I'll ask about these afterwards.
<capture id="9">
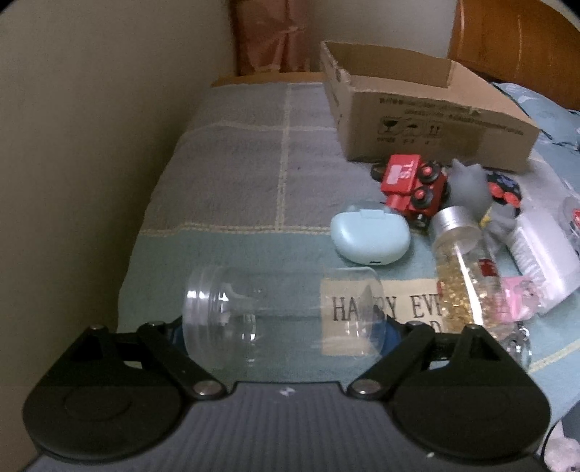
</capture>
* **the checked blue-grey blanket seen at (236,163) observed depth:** 9.8 inches
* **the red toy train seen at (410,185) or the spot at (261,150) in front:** The red toy train seen at (410,185)
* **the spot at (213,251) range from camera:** 7.6 inches
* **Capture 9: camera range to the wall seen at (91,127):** 7.8 inches
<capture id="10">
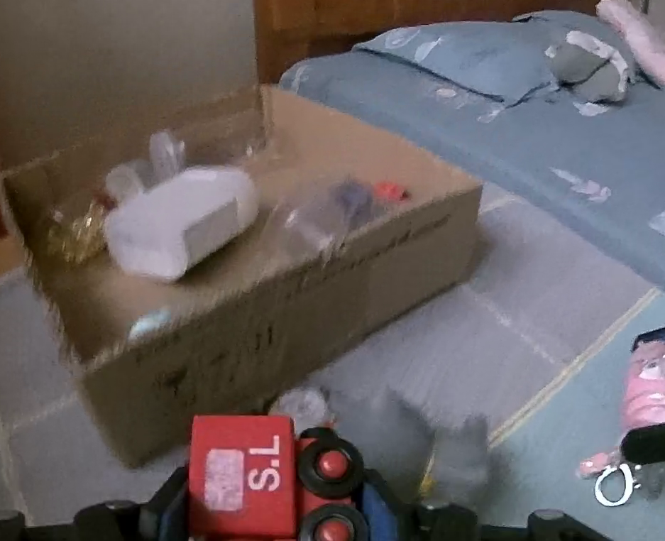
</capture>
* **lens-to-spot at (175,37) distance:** 45.0 inches
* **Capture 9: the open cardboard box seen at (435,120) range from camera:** 8.0 inches
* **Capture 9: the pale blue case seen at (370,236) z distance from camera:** 6.8 inches
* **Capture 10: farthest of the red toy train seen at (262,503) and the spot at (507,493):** The spot at (507,493)
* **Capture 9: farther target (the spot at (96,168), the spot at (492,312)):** The spot at (96,168)
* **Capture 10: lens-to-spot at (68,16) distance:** 37.5 inches
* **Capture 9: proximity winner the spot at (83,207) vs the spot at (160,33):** The spot at (83,207)
